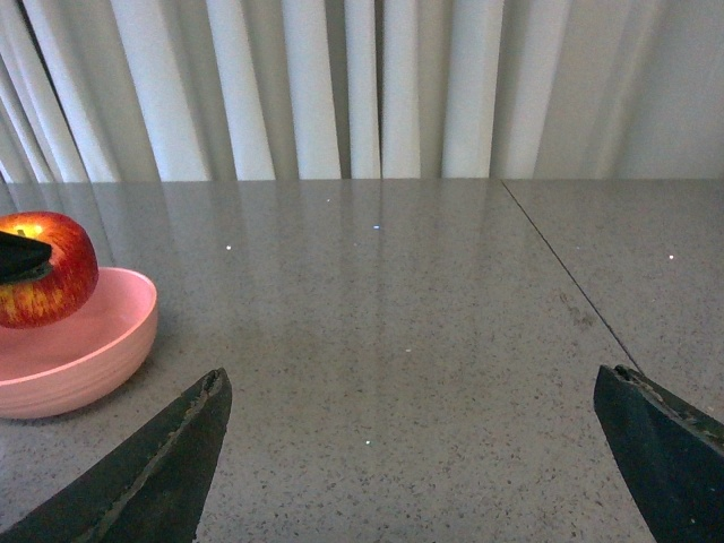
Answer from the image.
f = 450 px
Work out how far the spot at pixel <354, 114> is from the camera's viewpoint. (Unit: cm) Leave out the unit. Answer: 67.5
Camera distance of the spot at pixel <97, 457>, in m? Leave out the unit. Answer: 0.272
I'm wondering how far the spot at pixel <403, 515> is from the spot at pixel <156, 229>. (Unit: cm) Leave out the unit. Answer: 47.1
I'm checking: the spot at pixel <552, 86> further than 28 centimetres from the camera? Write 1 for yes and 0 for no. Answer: 1
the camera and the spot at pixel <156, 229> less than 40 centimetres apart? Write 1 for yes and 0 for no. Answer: 0
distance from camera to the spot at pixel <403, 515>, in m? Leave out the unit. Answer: 0.238
